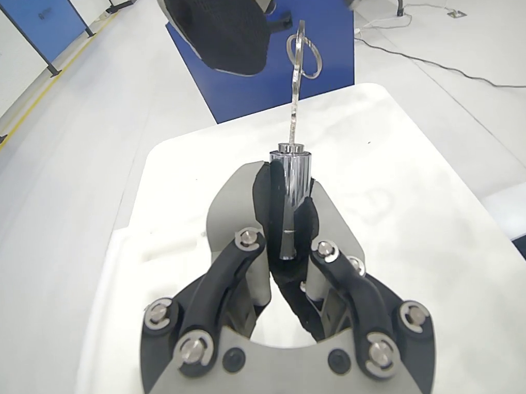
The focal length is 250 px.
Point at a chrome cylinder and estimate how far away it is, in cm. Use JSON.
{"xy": [295, 160], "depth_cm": 11.2}
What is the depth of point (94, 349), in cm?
31.0
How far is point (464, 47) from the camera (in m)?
1.660
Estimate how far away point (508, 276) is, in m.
0.291
